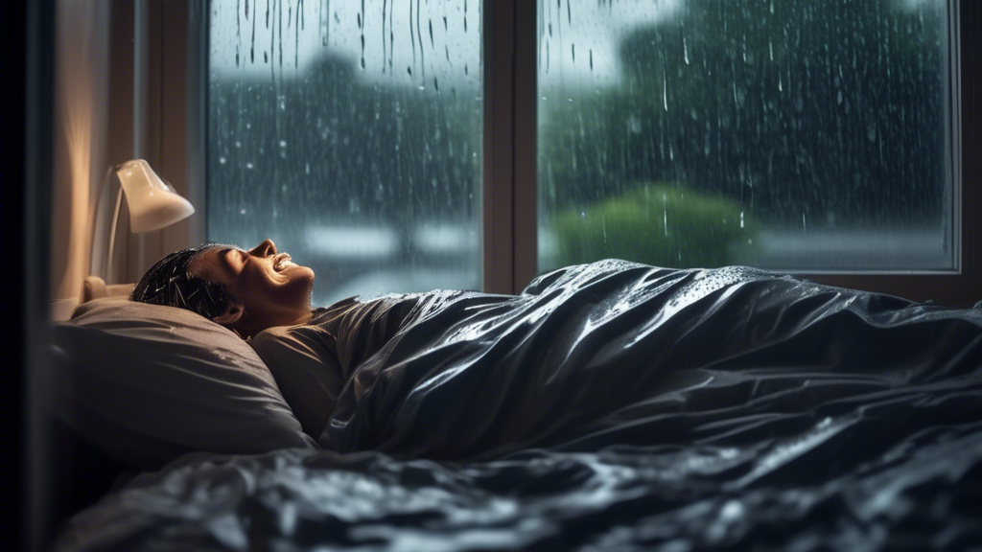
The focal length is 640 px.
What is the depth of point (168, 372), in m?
0.807
